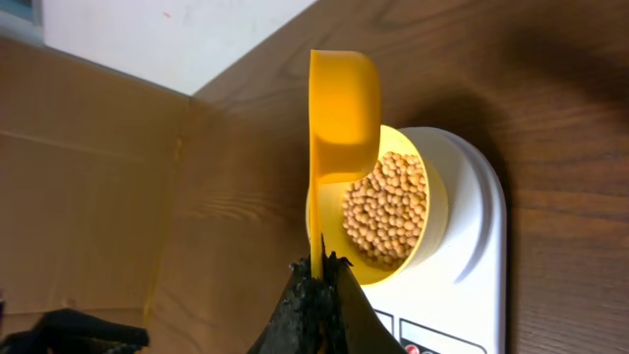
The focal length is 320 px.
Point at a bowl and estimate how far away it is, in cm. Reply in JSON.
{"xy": [435, 212], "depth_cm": 20.1}
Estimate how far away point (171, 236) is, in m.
0.82
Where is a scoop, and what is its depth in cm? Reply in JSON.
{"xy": [343, 108], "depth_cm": 11.3}
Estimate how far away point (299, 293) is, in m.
0.07
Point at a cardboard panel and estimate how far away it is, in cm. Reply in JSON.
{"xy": [88, 187], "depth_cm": 79.0}
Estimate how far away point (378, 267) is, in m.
0.25
